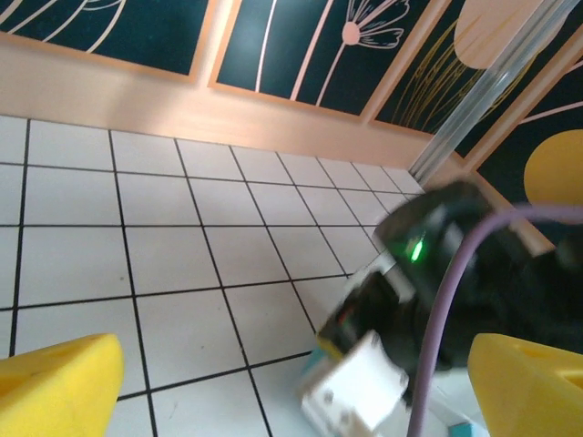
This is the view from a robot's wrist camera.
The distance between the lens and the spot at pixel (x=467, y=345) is 22.9 centimeters.
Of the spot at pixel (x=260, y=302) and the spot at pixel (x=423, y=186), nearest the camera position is the spot at pixel (x=260, y=302).
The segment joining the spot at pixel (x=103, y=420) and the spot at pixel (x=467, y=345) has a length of 21.6 centimeters.
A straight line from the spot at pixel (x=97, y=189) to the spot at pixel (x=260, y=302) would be 25.1 centimeters long.
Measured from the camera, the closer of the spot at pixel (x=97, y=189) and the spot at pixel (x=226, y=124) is the spot at pixel (x=97, y=189).
